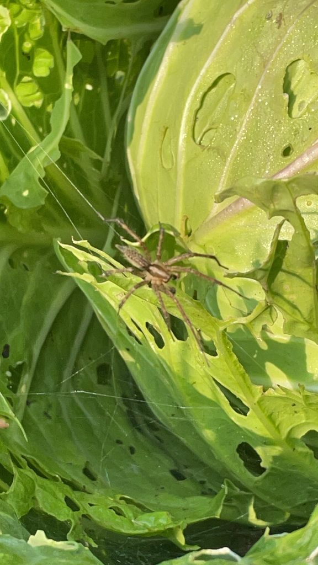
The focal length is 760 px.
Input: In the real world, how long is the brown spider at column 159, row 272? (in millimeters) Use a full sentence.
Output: Judging from the image, the brown spider at column 159, row 272 is about 45 mm long.
